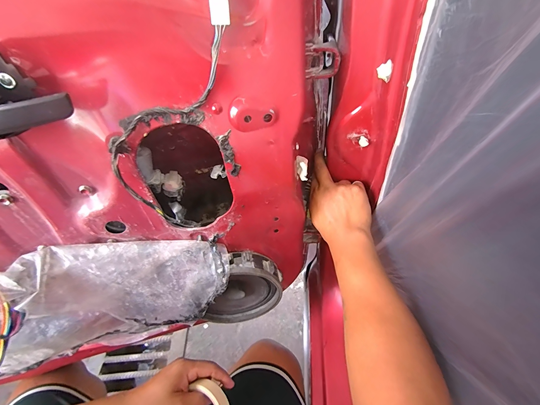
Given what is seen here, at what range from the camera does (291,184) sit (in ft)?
1.165

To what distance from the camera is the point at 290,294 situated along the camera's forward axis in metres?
0.927

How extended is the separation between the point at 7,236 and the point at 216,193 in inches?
11.80

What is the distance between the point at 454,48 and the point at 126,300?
0.512 m

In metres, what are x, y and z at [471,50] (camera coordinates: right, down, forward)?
(0.158, -0.119, 0.203)

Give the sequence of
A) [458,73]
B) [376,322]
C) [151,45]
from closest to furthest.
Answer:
[458,73], [151,45], [376,322]

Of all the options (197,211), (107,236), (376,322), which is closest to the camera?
(376,322)

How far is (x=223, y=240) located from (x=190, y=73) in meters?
0.234

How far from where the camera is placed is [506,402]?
182 mm

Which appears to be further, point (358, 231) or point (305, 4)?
point (358, 231)

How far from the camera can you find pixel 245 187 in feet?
1.112

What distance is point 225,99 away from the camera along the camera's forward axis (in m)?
0.275

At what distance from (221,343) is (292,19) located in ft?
2.904

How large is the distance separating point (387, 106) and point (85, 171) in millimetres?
380

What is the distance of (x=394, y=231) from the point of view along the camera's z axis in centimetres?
34.9

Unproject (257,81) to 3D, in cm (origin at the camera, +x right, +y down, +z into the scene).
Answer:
(-1.3, -12.8, 27.5)

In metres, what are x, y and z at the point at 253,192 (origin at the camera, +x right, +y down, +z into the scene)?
(-0.021, -0.013, 0.348)

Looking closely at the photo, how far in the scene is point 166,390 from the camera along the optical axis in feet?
1.207

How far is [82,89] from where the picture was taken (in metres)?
0.255

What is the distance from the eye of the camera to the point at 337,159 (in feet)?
1.405

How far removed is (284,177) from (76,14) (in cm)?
25.5

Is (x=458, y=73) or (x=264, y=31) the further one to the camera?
(x=264, y=31)
